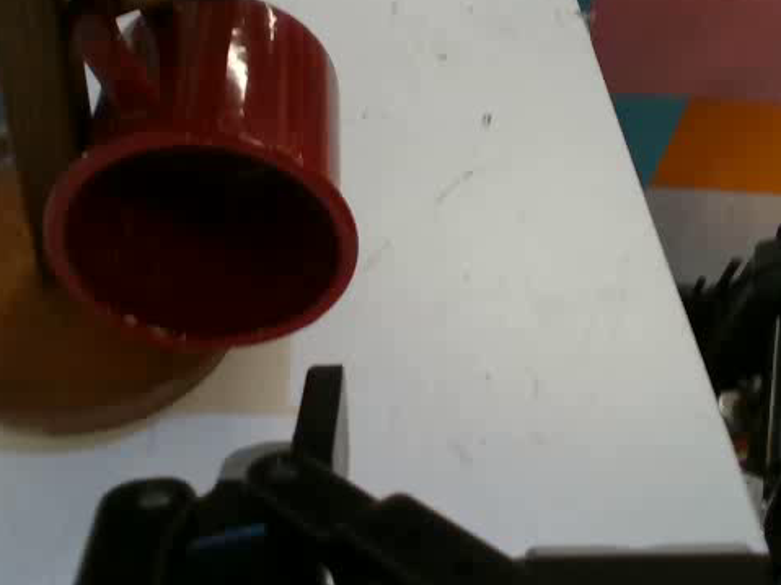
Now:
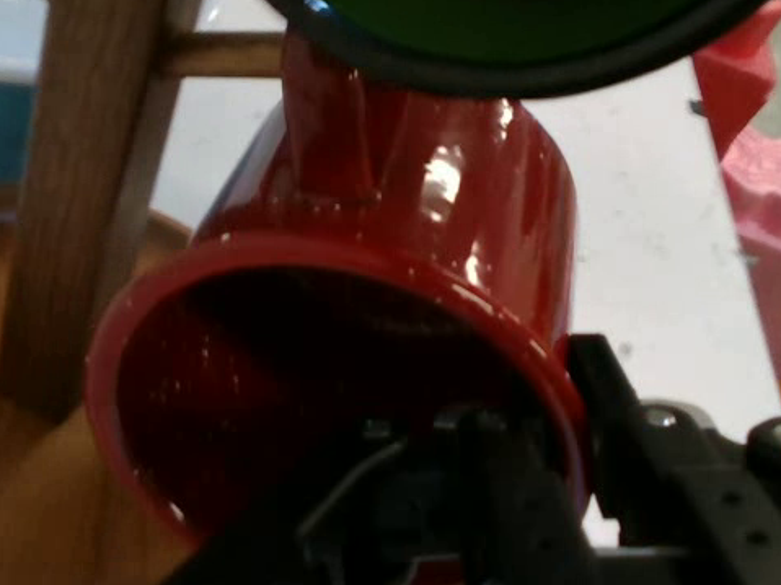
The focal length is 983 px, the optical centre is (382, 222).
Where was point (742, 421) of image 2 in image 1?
[586, 146]
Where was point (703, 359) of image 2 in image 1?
[552, 107]
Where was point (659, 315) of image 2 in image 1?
[513, 83]
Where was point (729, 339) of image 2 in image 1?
[573, 86]
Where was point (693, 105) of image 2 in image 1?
out of view
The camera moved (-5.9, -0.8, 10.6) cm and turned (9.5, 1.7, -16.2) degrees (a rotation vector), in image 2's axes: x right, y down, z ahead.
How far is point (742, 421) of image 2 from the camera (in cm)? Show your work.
In image 1: (586, 146)
Lens distortion: small
Without the rotation = (586, 146) rotated by (-9.5, -1.7, 16.2) degrees = (547, 363)
Shift in x = 547 - 742 = -195 px
Pixels from centre = 547 - 382 = 165 px
Depth = (focal length * move right - pixels from centre * move ahead) / shift = (983 * (-5.9) - 165 * 10.6) / (-195) = (-5799.7 - 1749) / (-195) = -7548.7 / (-195) = 38.7 cm
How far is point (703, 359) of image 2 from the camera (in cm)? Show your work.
In image 1: (552, 107)
Lens distortion: small
Without the rotation = (552, 107) rotated by (-9.5, -1.7, 16.2) degrees = (524, 316)
Shift in x = 524 - 703 = -179 px
Pixels from centre = 524 - 382 = 142 px
Depth = (focal length * move right - pixels from centre * move ahead) / shift = (983 * (-5.9) - 142 * 10.6) / (-179) = (-5799.7 - 1505.2) / (-179) = -7304.9 / (-179) = 40.8 cm
